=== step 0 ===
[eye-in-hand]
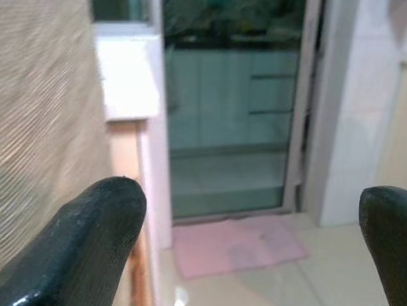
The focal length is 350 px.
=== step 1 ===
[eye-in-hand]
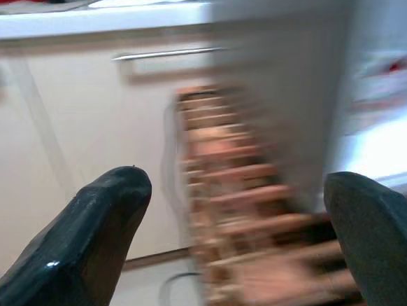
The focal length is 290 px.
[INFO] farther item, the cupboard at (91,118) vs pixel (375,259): cupboard at (91,118)
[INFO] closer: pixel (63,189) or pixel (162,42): pixel (162,42)
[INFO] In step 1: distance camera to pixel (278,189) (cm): 33.3
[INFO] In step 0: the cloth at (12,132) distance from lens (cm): 11.7
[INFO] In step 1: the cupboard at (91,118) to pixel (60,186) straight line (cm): 20.3
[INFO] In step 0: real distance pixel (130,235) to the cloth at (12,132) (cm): 5.6
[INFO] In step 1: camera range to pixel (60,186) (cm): 70.9
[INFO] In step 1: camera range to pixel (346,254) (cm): 8.7
